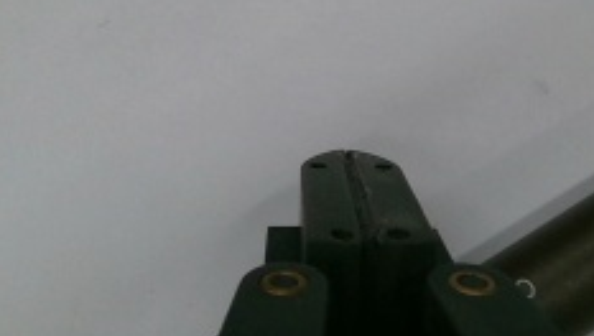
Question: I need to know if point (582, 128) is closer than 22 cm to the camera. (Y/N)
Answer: Y

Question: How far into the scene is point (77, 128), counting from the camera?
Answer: About 14.1 cm from the camera.

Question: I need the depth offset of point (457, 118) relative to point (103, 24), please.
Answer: -3.5 cm.

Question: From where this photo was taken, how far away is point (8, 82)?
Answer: About 15.3 cm from the camera.

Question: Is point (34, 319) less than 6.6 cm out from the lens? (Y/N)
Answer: N

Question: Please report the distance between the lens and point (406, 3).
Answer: It's 13.1 cm away.

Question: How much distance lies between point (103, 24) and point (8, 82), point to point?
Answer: Estimated: 3.0 cm.

